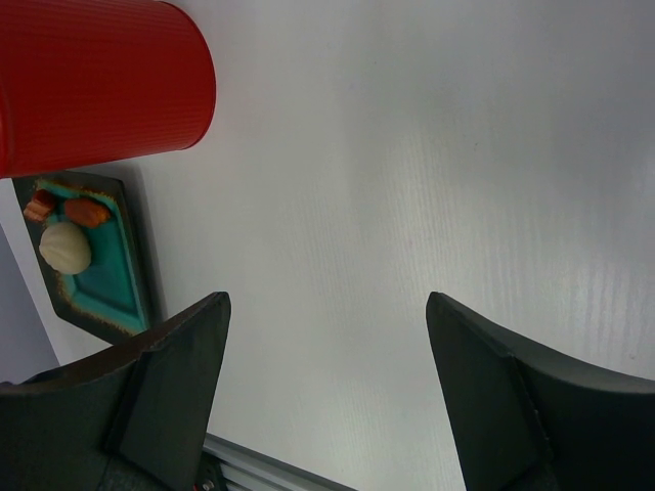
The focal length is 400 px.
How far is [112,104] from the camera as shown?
0.754ft

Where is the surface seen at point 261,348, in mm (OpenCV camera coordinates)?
(-62, 87, 355)

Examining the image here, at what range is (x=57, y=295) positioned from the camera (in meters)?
0.501

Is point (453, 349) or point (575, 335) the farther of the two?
point (575, 335)

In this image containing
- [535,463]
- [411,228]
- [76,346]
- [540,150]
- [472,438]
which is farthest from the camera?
[76,346]

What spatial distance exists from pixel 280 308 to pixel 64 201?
11.06 inches

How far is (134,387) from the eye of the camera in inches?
3.07

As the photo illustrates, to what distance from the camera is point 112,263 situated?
0.426 meters

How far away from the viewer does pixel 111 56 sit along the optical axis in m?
0.222

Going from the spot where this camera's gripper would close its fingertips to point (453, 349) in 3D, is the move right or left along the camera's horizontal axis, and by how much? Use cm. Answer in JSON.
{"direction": "right", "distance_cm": 3.8}

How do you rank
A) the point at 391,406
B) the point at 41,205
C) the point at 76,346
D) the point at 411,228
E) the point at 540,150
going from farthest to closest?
the point at 76,346
the point at 41,205
the point at 391,406
the point at 411,228
the point at 540,150

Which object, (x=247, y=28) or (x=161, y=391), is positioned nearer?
(x=161, y=391)

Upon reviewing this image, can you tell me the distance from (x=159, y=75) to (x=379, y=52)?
13.7cm

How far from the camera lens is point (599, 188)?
18.5 cm

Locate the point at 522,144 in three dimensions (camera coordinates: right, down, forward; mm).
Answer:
(94, -52, 196)

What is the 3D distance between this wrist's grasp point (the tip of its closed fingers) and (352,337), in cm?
15.3

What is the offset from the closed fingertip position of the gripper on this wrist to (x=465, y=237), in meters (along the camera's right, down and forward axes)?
(0.077, -0.026, 0.077)

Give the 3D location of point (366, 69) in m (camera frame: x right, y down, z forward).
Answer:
(0.020, -0.102, 0.224)

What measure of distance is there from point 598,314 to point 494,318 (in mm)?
51

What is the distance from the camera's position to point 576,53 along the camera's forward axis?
173 mm

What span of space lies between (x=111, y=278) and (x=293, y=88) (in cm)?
31.7

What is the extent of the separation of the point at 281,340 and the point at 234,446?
191mm

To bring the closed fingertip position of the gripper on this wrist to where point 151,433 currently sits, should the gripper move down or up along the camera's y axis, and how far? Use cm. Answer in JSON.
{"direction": "down", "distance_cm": 2.0}

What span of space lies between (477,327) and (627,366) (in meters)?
0.157

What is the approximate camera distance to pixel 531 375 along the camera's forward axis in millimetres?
74

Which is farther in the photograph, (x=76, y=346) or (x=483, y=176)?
(x=76, y=346)

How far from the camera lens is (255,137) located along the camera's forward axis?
0.923 ft
